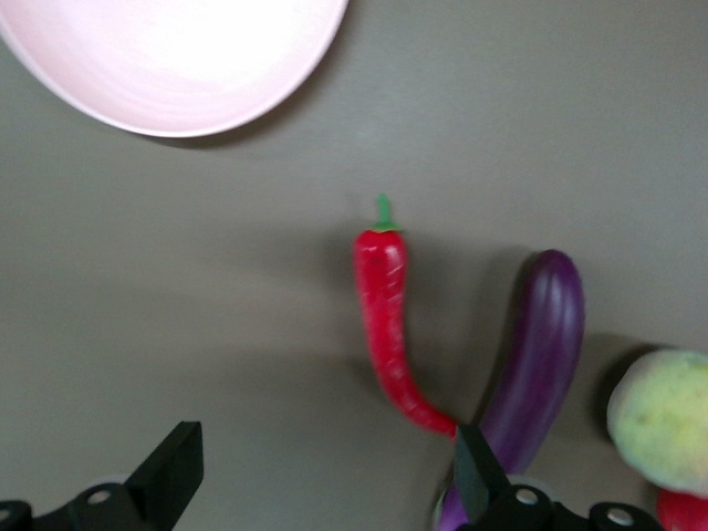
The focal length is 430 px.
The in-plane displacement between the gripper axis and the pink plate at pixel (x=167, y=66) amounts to 3.9 inches to the left and 6.8 inches up.
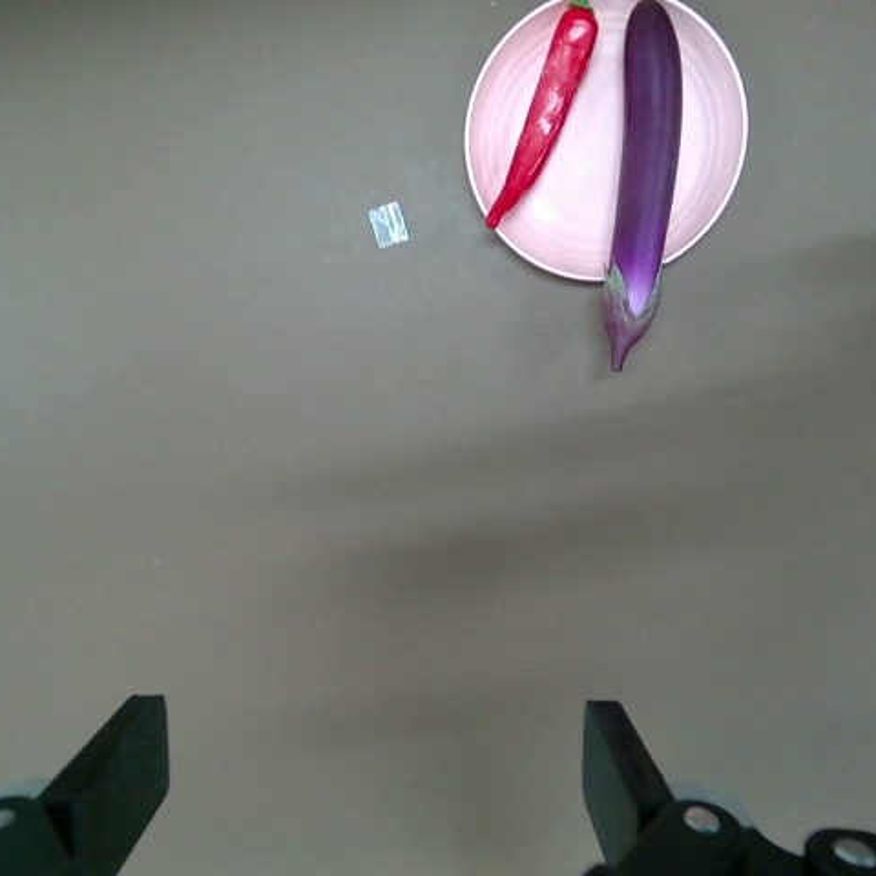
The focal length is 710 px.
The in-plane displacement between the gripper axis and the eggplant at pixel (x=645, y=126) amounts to 6.3 inches to the right and 9.9 inches up.
